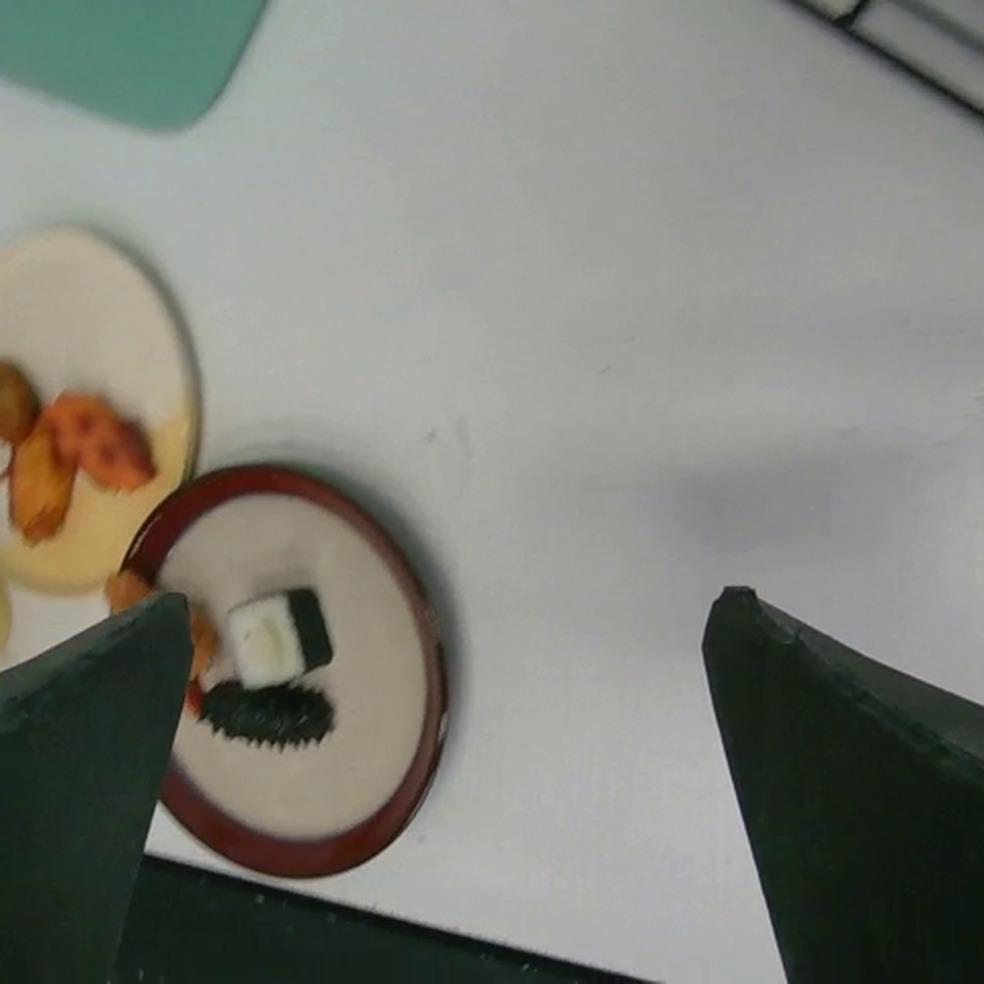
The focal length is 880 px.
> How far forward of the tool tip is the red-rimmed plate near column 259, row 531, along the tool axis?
Roughly 188 mm ahead of the tips.
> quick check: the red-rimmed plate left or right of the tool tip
Left, no doubt.
